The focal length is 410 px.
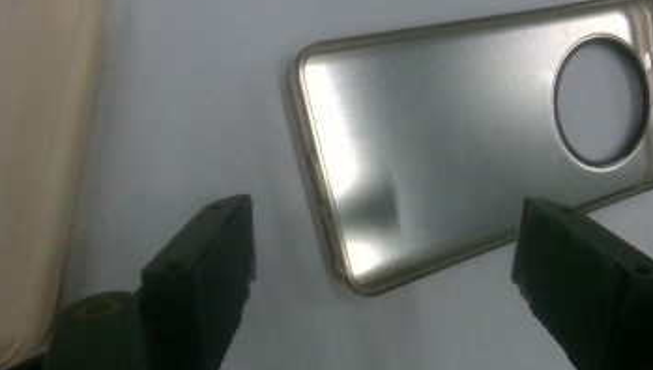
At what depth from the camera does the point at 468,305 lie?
6.14 inches

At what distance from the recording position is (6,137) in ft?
0.349

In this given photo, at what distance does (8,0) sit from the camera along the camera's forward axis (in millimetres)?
105

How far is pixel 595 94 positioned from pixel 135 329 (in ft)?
0.643

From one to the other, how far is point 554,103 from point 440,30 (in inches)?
2.45

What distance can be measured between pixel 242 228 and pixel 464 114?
0.329 feet

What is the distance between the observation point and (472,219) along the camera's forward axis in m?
0.155

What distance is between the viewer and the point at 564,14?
165 mm

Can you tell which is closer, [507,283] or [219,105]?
[219,105]

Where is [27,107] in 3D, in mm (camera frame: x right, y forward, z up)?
(-76, 107, 20)

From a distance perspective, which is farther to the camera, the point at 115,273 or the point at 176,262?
the point at 115,273

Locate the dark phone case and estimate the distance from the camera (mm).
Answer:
(489, 139), 156 mm

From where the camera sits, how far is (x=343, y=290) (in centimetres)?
13.9

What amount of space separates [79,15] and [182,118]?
3.6 centimetres

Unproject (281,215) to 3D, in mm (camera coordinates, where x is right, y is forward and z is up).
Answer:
(-14, 131, -10)

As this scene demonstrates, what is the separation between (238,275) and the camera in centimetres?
8.7

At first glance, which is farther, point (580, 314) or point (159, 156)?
point (159, 156)

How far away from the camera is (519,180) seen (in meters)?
0.162
